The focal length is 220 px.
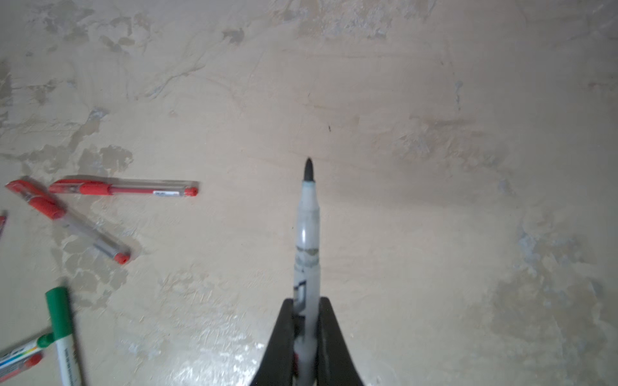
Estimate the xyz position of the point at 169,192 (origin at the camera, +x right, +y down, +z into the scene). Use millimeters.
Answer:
(-127, 1, 203)

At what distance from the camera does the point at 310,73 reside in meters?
0.21

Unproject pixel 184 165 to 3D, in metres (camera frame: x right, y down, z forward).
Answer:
(-0.117, -0.023, 0.211)

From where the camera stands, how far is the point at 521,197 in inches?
6.93

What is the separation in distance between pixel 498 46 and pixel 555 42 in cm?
4.5

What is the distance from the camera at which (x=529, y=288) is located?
0.555 feet

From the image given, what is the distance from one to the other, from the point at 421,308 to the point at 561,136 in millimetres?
174

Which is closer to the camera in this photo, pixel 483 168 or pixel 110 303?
pixel 483 168

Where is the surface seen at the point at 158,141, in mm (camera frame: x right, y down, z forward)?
(-146, -46, 217)

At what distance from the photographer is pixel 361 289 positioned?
181 mm

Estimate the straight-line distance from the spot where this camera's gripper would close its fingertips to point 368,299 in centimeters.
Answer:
10.5

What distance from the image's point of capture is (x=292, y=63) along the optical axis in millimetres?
210

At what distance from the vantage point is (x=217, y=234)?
0.20 meters

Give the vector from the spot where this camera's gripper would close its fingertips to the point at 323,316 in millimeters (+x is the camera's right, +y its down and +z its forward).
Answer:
(6, -7, -15)

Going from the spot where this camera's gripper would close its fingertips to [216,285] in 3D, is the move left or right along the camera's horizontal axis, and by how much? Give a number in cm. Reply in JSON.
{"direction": "left", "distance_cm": 8.0}

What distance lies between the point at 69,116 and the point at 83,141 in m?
0.03

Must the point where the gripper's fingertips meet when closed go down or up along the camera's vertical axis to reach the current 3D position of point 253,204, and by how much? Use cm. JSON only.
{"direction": "up", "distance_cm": 4.0}

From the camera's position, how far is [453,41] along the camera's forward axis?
195 mm

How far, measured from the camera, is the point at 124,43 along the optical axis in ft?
0.77

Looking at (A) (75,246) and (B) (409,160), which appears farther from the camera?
(A) (75,246)

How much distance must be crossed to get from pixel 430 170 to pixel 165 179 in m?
0.24

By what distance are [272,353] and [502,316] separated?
7.82 inches

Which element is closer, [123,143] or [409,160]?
[409,160]

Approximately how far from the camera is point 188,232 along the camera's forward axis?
0.666ft

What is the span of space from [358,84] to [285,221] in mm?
135
